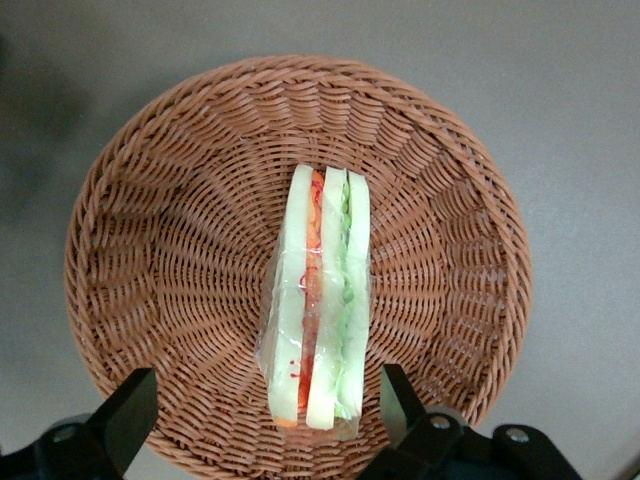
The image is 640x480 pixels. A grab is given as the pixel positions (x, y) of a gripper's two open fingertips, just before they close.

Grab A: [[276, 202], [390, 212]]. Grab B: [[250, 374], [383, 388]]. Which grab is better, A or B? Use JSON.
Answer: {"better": "B", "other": "slips"}

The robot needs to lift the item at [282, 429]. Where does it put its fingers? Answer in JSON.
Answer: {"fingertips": [[255, 318], [388, 344]]}

